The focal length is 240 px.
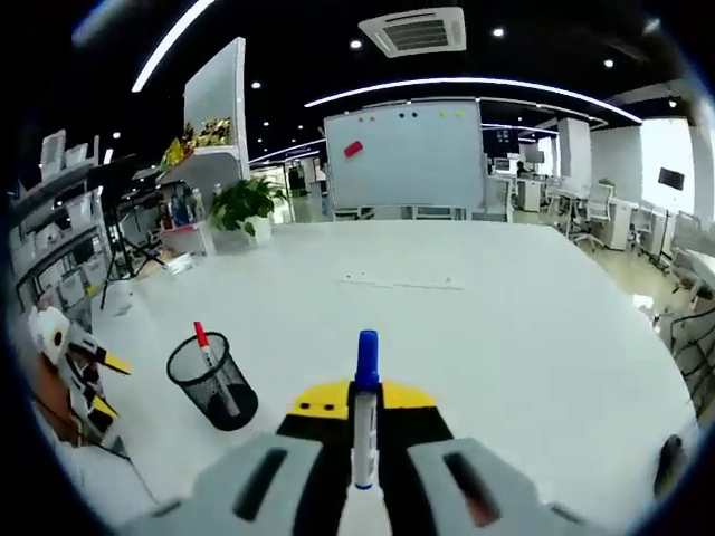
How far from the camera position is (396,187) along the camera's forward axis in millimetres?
1238

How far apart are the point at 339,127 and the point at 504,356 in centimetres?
136.3

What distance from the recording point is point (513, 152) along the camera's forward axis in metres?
2.335

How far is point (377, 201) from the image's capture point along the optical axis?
1314 mm

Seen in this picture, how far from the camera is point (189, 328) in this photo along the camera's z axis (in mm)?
394

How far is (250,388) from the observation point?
24.5 cm

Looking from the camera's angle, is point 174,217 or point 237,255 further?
point 174,217

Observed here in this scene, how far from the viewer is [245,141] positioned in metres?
1.054

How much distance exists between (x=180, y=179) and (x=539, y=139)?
7498mm

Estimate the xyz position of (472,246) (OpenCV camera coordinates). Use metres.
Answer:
(0.307, -0.068, 0.660)

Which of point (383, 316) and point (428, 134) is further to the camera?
point (428, 134)

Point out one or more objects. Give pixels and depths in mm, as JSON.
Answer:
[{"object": "white table", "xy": [503, 324], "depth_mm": 328}, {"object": "blue-capped marker", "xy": [365, 404], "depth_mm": 115}]

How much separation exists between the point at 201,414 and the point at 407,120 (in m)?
1.362

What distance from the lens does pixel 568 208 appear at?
2.896 m

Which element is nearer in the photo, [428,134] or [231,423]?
[231,423]

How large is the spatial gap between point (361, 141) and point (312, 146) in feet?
15.107

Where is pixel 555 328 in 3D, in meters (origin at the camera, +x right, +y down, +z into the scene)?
(0.304, 0.098, 0.287)

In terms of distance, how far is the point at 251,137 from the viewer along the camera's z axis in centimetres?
476.2
